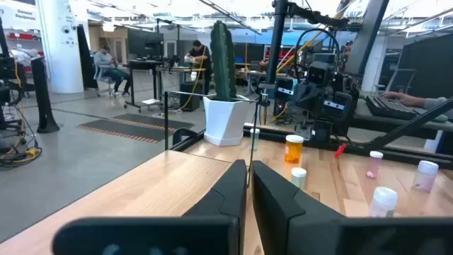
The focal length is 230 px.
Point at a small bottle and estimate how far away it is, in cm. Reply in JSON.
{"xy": [428, 167], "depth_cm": 38.9}
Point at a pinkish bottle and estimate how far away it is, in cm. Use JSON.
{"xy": [371, 171], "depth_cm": 44.8}
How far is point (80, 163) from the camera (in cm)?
184.0
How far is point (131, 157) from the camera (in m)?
1.96
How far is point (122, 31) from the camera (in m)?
3.83
